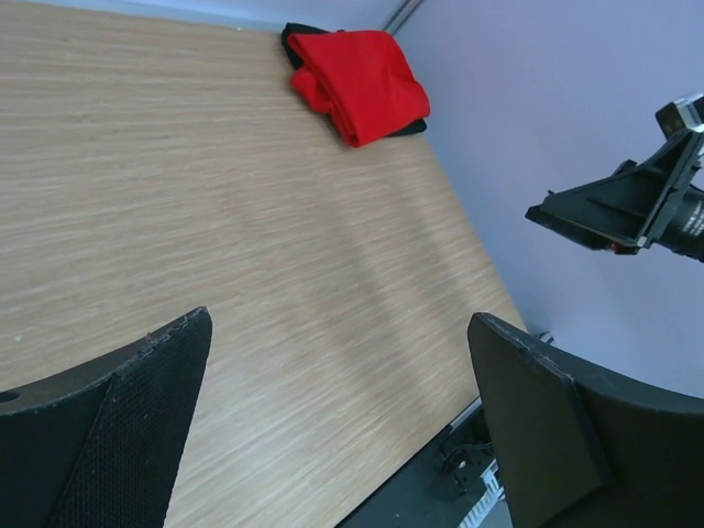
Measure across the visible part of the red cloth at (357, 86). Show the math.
Real size ≈ 20.2 cm
Edge pixels: (331, 33), (382, 137)
Size in pixels = √((382 - 331)² + (137 - 33)²) = 116 px
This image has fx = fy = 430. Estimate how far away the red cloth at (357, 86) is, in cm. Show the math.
Depth = focal length · real size / size in pixels = 430 · 20.2 / 116 = 74.9 cm
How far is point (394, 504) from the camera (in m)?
0.526
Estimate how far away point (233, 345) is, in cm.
48.8
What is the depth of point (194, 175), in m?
0.540
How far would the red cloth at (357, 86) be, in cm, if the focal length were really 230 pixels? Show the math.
Depth = focal length · real size / size in pixels = 230 · 20.2 / 116 = 40.1 cm
